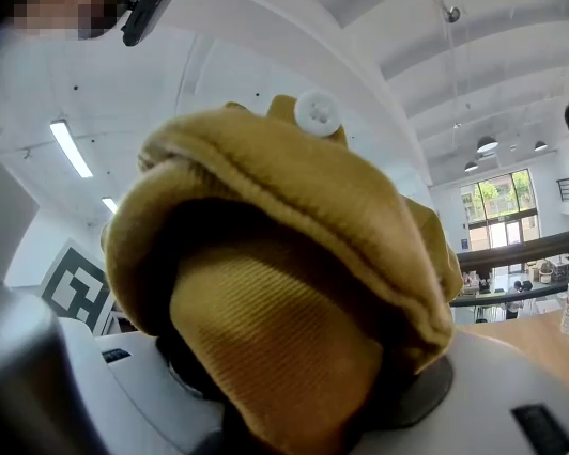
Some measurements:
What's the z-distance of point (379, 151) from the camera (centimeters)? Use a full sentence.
The camera is separated from point (379, 151) by 382.0 centimeters.
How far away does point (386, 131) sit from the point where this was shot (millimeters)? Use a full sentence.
The camera sees point (386, 131) at a depth of 1296 millimeters.
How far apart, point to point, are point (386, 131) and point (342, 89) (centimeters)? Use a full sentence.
The Euclidean distance from point (386, 131) to point (342, 89) measures 85.4 centimeters.
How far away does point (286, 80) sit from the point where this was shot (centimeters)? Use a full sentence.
The camera is separated from point (286, 80) by 188.1 centimeters.
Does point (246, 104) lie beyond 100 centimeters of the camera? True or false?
true
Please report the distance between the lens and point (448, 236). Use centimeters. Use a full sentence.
The range from the camera to point (448, 236) is 362.0 centimeters.
